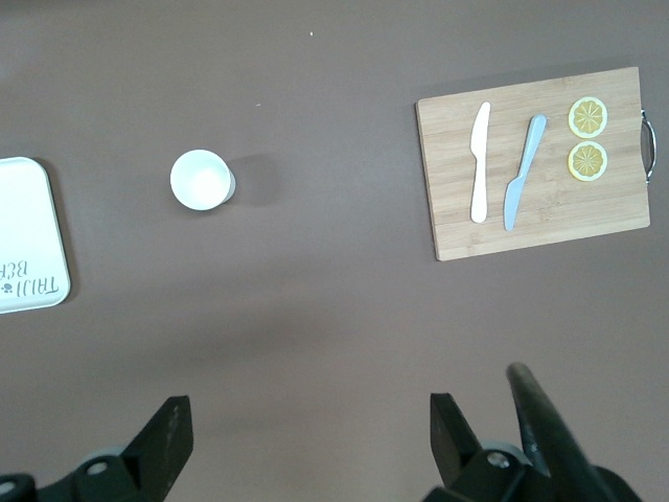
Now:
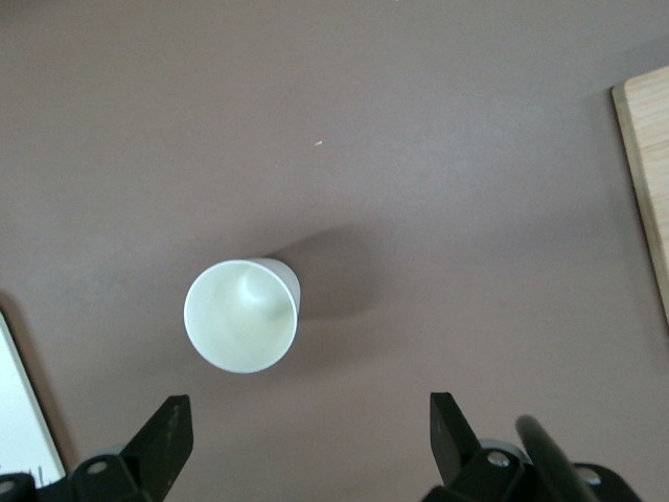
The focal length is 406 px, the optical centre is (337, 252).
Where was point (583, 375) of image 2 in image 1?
[388, 258]
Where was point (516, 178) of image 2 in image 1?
[363, 142]
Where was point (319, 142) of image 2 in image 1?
[258, 104]
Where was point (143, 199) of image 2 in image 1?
[150, 119]
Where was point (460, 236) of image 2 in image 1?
[329, 169]
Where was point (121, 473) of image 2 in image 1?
on the gripper
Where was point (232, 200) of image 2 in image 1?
[204, 129]
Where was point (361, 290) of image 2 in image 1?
[270, 192]
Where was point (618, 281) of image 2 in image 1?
[410, 207]
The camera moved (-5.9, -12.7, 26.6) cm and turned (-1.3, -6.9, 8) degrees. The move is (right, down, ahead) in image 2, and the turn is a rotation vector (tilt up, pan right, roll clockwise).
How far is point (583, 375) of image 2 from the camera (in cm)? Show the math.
Same point in image 1: (388, 258)
Lens distortion: small
With the camera's turn undone = (388, 258) rotated by (1.3, 6.9, -8) degrees = (438, 238)
Parallax in x = 438 - 583 = -145 px
Pixels from centre = 438 - 337 = 101 px
Depth = (focal length * move right - pixels from centre * move ahead) / parallax = (406 * (-5.9) - 101 * 26.6) / (-145) = (-2395.4 - 2686.6) / (-145) = -5082 / (-145) = 35.0 cm
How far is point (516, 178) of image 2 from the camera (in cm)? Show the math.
Same point in image 1: (363, 142)
Lens distortion: small
With the camera's turn undone = (363, 142) rotated by (1.3, 6.9, -8) degrees = (396, 125)
Parallax in x = 396 - 516 = -120 px
Pixels from centre = 396 - 337 = 59 px
Depth = (focal length * move right - pixels from centre * move ahead) / parallax = (406 * (-5.9) - 59 * 26.6) / (-120) = (-2395.4 - 1569.4) / (-120) = -3964.8 / (-120) = 33.0 cm
